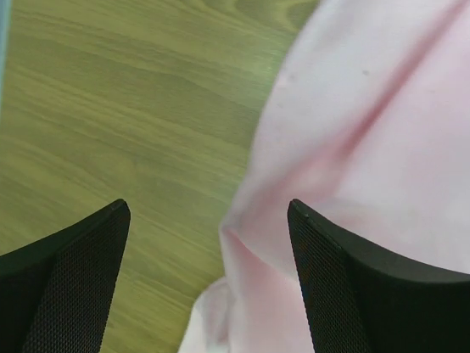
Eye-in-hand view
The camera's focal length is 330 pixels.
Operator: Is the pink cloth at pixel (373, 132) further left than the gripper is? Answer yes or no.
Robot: No
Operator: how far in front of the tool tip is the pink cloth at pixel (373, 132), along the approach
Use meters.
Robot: 0.057 m
